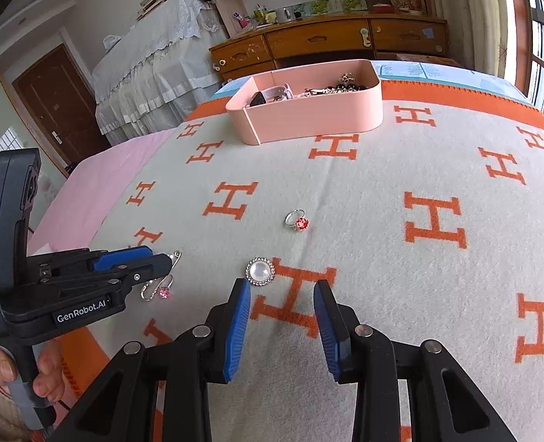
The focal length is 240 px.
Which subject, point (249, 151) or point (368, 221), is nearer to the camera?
point (368, 221)

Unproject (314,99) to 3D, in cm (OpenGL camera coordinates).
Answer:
(4.0, 11.7, -20.1)

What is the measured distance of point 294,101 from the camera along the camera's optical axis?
0.685ft

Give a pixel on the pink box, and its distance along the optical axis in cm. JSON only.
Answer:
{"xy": [309, 119], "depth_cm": 22.1}

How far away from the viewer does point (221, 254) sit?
17.9 centimetres

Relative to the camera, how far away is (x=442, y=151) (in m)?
0.167

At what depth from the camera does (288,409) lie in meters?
0.097

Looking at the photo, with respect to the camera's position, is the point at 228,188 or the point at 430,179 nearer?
the point at 430,179

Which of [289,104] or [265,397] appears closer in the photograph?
[265,397]

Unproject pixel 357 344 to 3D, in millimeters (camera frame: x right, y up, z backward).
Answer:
(29, -42, -69)

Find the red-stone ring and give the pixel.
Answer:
(296, 221)

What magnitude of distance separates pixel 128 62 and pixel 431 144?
1.999 metres

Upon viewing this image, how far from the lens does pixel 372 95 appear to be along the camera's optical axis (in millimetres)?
186

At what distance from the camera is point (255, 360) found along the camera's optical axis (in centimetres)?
12.1

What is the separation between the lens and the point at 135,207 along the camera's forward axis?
11.03 inches

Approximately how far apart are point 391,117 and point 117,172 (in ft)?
3.087

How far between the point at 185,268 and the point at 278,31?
3.773 feet

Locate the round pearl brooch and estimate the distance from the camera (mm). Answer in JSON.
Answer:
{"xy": [260, 270], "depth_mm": 155}

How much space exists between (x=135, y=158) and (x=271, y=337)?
895 mm

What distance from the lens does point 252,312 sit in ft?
0.464
